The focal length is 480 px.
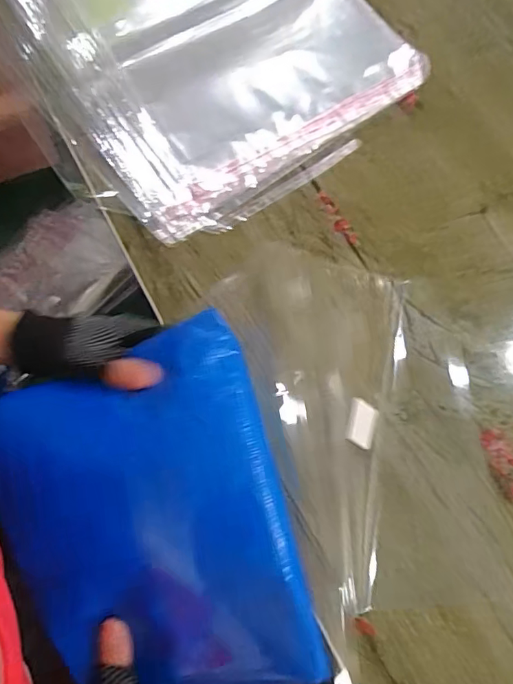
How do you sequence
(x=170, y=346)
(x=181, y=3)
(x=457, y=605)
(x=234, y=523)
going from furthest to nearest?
1. (x=181, y=3)
2. (x=457, y=605)
3. (x=170, y=346)
4. (x=234, y=523)

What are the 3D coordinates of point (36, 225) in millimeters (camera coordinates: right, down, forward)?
(-493, -255, 1049)

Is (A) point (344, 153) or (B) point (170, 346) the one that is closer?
(B) point (170, 346)

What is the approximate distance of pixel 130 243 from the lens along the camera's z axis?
521 millimetres

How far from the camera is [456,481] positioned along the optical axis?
1.457 ft

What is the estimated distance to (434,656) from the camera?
39.7 centimetres

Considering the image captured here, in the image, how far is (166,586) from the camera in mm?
298

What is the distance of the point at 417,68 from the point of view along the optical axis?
59.6cm

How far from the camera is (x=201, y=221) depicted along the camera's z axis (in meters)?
0.524

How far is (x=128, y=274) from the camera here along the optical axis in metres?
0.977

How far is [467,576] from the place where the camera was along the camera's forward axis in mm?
416

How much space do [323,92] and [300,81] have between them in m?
0.029

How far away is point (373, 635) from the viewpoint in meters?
0.398

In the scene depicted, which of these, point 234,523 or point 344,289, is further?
point 344,289

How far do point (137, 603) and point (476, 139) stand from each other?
0.579 meters

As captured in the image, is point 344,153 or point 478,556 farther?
point 344,153

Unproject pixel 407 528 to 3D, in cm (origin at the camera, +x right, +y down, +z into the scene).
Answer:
(13.1, 16.7, 43.1)

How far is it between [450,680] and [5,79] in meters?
1.206

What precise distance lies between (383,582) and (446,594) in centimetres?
5.2

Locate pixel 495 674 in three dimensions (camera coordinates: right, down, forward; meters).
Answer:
(0.191, 0.272, 0.394)

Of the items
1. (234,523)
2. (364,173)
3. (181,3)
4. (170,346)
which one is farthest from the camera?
(181,3)

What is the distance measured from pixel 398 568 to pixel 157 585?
0.224 m

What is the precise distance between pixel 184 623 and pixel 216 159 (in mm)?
456
